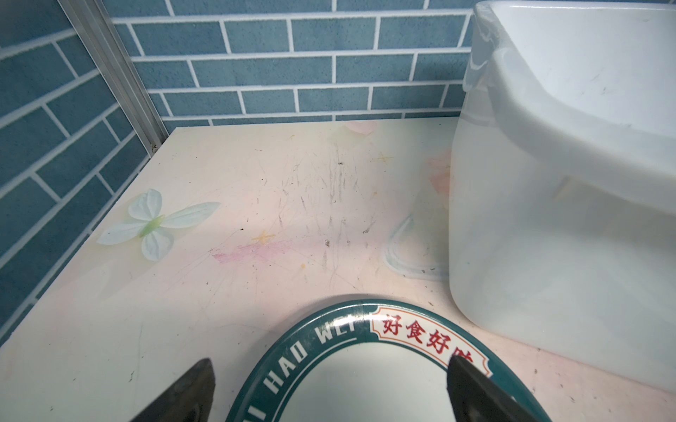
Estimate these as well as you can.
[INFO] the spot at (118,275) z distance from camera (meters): 0.22
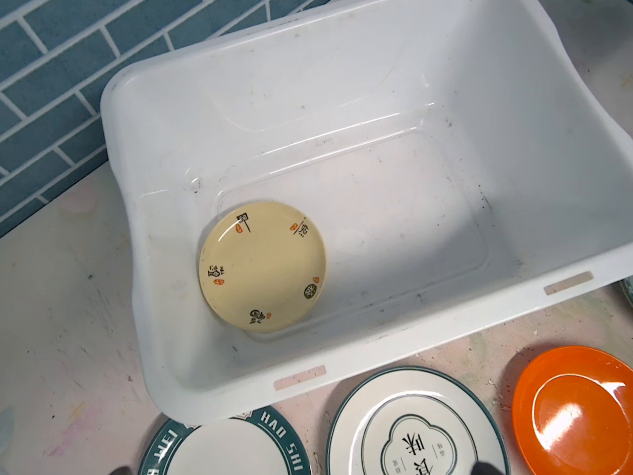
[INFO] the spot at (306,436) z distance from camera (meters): 0.34
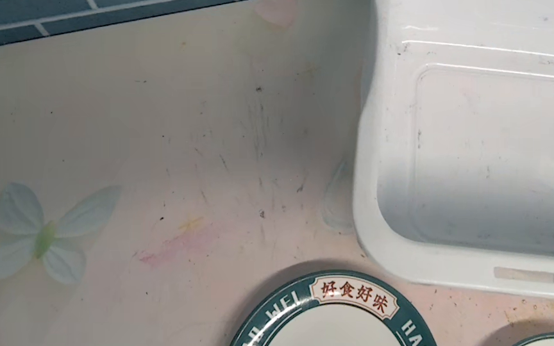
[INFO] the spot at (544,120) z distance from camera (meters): 0.42
